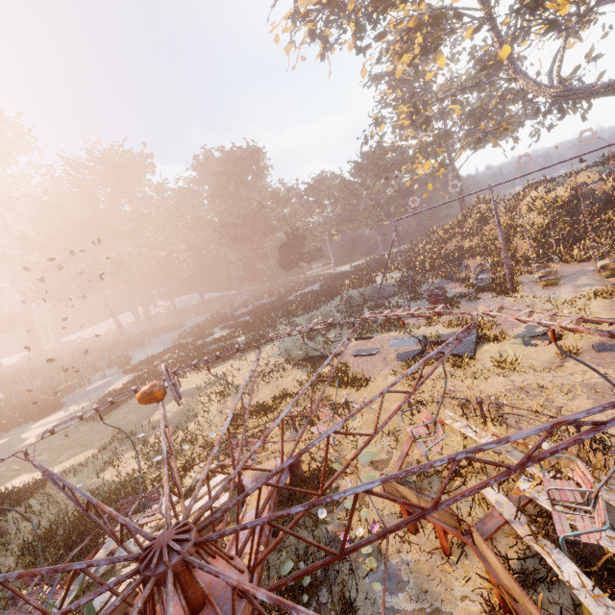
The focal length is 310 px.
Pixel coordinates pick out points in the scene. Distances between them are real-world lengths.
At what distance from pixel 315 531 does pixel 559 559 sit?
436 centimetres

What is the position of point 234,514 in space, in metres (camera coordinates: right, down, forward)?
(-1.86, 5.31, 7.88)

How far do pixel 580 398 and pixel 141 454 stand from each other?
14.3 meters

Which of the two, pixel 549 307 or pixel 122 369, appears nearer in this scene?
pixel 549 307

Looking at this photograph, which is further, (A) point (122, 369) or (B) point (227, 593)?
(A) point (122, 369)

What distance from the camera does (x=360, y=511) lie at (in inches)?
242

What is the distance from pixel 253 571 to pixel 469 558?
13.8 feet

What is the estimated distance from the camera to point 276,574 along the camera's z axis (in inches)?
224

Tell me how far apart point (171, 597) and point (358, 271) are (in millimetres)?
42304

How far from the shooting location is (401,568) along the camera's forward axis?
5.39m

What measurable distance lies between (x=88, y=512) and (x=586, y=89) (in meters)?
34.1

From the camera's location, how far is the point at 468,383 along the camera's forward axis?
32.7 ft

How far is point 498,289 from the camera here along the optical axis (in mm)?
18469

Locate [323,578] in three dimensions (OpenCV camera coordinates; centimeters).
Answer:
(29, 501, 570)

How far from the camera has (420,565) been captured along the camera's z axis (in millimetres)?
5332

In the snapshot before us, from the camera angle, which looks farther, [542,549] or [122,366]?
[122,366]

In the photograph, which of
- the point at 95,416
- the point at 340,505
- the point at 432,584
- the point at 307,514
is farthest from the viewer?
the point at 95,416

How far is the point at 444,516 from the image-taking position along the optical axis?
16.7 ft

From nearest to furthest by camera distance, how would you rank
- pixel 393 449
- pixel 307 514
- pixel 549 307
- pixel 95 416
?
pixel 307 514 < pixel 393 449 < pixel 549 307 < pixel 95 416

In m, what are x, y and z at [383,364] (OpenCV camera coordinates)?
(3.54, 2.65, 14.26)

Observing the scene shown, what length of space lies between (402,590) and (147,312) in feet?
223

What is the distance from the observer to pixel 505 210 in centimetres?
2714

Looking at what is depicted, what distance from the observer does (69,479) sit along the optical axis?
1178 cm
